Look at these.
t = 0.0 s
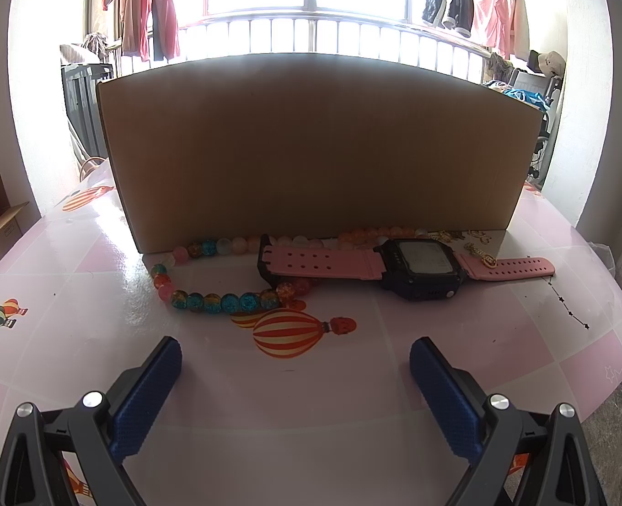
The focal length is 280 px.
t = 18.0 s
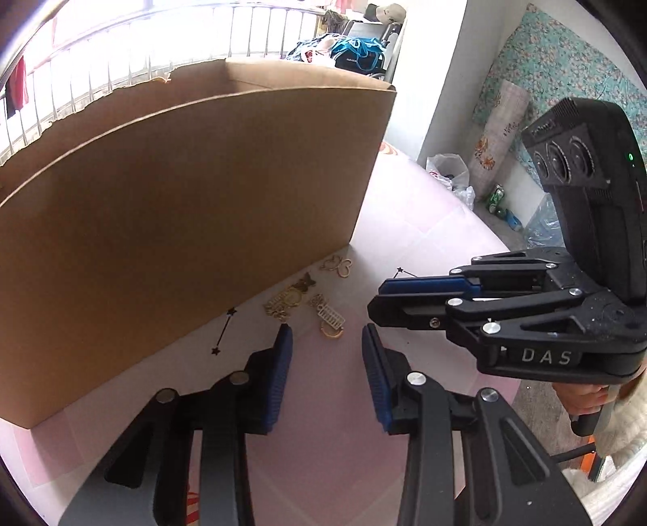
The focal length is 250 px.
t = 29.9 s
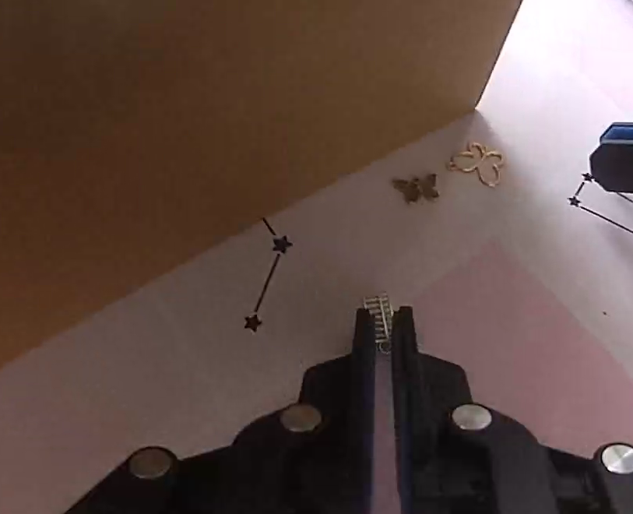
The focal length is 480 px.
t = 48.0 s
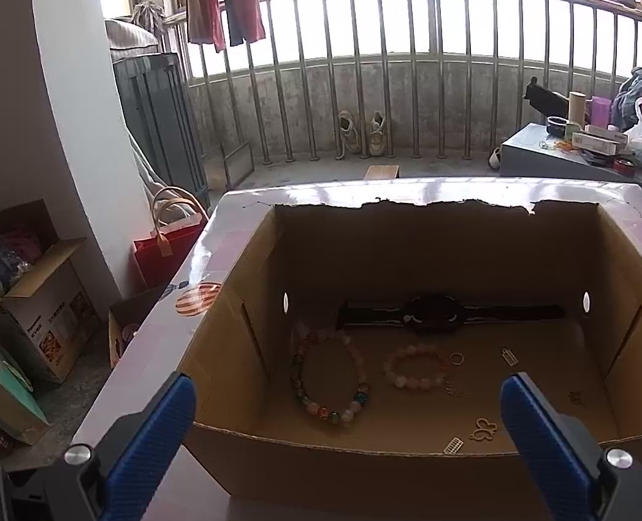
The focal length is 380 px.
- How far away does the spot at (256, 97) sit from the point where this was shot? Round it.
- 203cm.
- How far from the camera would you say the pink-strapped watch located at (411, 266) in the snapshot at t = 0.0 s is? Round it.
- 11cm.
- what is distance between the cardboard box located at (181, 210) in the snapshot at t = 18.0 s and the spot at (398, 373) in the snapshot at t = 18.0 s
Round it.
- 10cm.
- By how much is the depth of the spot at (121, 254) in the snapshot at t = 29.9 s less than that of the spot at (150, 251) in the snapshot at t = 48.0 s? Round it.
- 98cm.
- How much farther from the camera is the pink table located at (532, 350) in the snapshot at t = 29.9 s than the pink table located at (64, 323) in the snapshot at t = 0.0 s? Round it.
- 5cm.
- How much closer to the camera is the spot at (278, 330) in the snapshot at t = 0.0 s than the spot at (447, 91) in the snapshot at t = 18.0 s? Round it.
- 68cm.
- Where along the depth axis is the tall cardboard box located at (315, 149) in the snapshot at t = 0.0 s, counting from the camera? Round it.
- 11cm.
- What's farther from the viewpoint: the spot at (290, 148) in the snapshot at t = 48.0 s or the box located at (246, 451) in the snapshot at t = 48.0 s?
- The spot at (290, 148) in the snapshot at t = 48.0 s.
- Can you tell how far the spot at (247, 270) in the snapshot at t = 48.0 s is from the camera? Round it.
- 27cm.
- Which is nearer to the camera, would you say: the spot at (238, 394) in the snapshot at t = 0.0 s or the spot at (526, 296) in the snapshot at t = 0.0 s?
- The spot at (238, 394) in the snapshot at t = 0.0 s.
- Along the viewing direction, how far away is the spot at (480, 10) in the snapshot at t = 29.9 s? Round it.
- 12cm.
